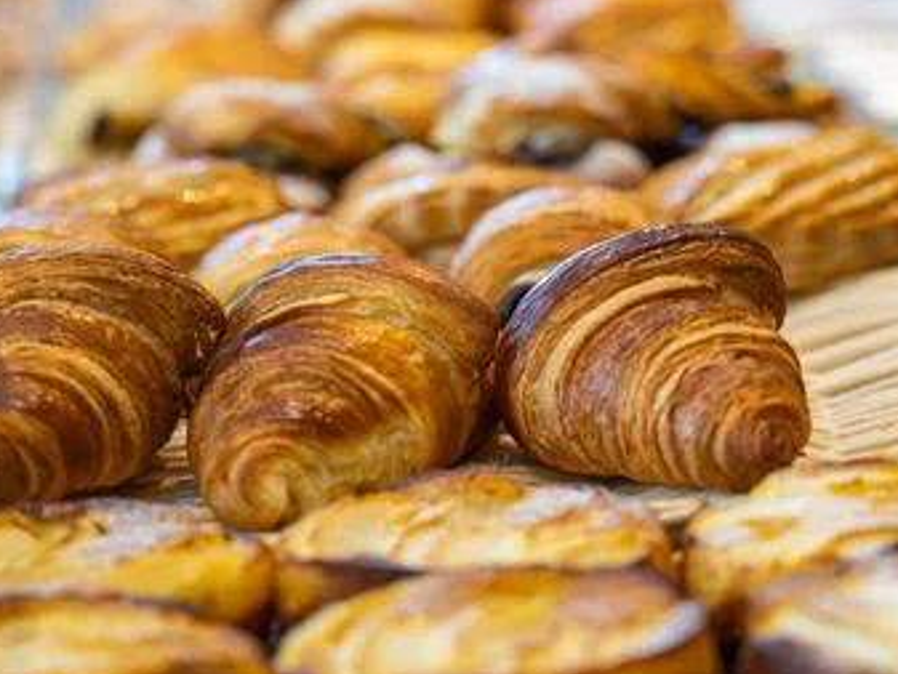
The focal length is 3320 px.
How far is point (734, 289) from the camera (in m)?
0.932
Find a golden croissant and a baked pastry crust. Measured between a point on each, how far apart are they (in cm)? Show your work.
Golden croissant: at (339, 387), depth ≈ 88.9 cm
Baked pastry crust: at (496, 643), depth ≈ 76.8 cm
Gap across the image ≈ 6.9 cm
Depth gap = 88.9 - 76.8 = 12.1 cm
Straight-line distance = sqrt(gap across the image^2 + depth gap^2) = sqrt(6.9^2 + 12.1^2) = 13.9 cm
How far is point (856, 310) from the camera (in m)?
1.078
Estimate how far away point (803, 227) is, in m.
1.094
